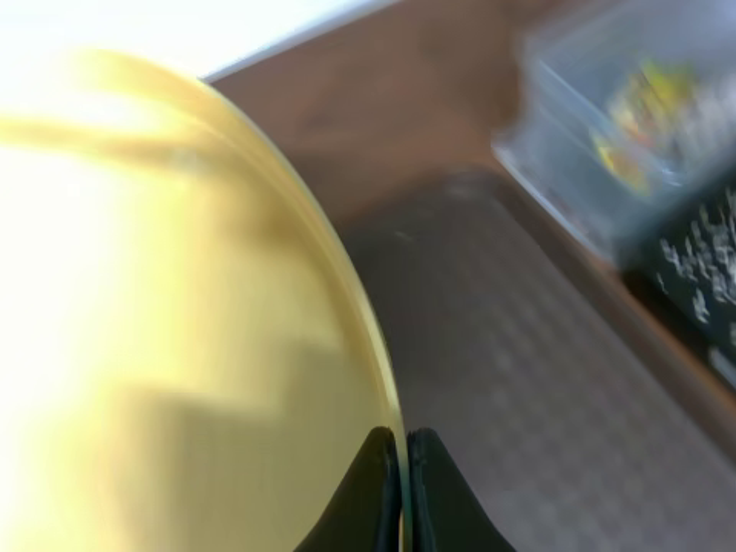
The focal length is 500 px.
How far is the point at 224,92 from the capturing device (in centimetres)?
45.8

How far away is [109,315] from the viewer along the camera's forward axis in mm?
151

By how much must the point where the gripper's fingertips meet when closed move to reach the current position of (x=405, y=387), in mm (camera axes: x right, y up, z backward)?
(21, -39, -232)

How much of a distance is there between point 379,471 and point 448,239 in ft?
1.003

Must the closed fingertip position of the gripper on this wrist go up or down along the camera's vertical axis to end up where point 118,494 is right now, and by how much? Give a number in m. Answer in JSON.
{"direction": "down", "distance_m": 0.028}

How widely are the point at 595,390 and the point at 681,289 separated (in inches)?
3.97

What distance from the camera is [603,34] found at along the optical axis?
0.356 m

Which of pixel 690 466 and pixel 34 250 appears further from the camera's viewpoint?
pixel 690 466

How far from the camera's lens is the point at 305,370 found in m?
0.132

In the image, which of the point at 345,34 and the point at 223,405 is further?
the point at 345,34

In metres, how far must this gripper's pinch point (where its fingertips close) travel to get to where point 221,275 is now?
0.075

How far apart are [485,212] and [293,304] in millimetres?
271

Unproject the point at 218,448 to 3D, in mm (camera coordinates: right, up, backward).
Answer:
(-40, -47, -137)

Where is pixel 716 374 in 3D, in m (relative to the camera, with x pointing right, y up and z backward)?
(0.227, -0.064, -0.309)

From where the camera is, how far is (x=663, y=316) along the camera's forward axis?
32.7cm

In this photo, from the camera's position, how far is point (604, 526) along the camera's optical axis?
281 millimetres

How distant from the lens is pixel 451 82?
1.444ft

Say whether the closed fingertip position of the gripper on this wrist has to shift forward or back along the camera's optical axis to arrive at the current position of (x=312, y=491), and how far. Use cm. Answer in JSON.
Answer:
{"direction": "forward", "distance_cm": 3.0}

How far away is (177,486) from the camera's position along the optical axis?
139 mm

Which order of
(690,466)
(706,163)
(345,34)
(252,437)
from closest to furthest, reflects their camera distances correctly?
(252,437), (690,466), (706,163), (345,34)

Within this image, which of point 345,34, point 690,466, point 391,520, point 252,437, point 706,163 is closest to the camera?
point 391,520

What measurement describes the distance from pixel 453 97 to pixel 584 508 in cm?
33.3

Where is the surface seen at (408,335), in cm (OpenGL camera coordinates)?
(2.8, -4.1, -34.2)

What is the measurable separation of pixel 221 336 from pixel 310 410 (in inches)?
1.32

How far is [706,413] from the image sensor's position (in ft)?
0.982

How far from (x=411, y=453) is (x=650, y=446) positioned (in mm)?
285

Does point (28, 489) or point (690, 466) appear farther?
point (690, 466)
